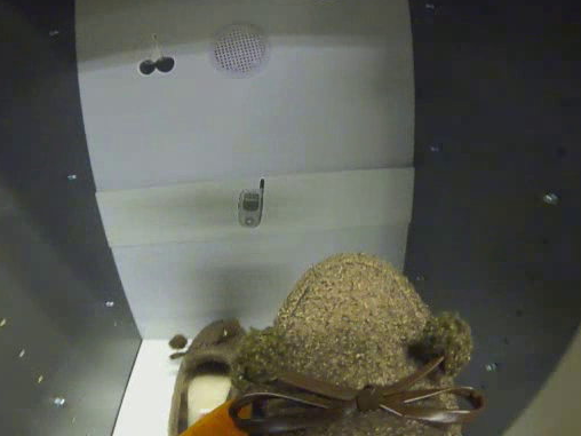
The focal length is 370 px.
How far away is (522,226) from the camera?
0.715ft

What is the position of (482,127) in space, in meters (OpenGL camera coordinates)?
(0.146, 0.080, -0.253)

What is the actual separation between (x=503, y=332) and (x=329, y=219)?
0.23 metres

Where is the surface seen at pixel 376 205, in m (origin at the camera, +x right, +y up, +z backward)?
(0.096, 0.016, -0.410)

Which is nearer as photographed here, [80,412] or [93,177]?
[80,412]

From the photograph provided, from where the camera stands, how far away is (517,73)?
0.20m

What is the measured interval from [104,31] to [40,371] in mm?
366

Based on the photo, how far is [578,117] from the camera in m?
0.15

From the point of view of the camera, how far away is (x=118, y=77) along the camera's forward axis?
33.0 centimetres

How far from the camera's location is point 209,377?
0.32 meters

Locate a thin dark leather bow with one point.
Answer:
[355, 402]

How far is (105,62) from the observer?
321mm

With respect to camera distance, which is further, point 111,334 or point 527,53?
point 111,334

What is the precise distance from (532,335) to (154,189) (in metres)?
0.38

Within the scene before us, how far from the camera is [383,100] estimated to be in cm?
36.8

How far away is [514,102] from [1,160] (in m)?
0.35

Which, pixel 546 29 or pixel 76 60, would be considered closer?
pixel 546 29

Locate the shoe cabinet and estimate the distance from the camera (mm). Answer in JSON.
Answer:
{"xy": [246, 125], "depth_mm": 366}

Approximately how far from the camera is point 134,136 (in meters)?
0.36
